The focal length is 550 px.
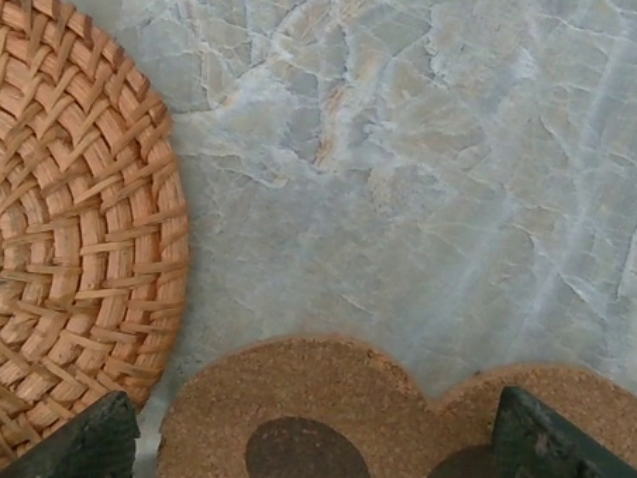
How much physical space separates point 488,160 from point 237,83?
1.97 inches

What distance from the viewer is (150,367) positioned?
0.332ft

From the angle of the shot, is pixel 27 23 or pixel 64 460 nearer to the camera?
pixel 64 460

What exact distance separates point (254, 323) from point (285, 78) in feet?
0.156

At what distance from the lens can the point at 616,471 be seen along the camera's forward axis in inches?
2.61

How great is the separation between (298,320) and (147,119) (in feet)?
0.154

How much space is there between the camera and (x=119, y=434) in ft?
0.289

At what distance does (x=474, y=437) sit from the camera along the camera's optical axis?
0.328 ft

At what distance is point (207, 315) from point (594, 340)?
0.073m

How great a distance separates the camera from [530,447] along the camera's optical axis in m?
0.081

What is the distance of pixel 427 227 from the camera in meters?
0.105

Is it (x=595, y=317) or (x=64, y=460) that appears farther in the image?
(x=595, y=317)

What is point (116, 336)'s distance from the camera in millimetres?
101

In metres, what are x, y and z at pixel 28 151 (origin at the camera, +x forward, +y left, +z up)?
(0.100, 0.054, 0.016)

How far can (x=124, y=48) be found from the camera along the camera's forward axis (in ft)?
0.345

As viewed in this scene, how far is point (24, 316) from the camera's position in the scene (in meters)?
0.101

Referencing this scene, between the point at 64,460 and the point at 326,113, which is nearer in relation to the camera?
the point at 64,460

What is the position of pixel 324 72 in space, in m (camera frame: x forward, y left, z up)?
(0.105, -0.001, 0.032)

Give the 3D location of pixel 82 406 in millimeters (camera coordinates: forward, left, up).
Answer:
(101, 43, -31)

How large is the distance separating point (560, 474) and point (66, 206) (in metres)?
0.091

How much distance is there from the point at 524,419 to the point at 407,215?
1.60 inches
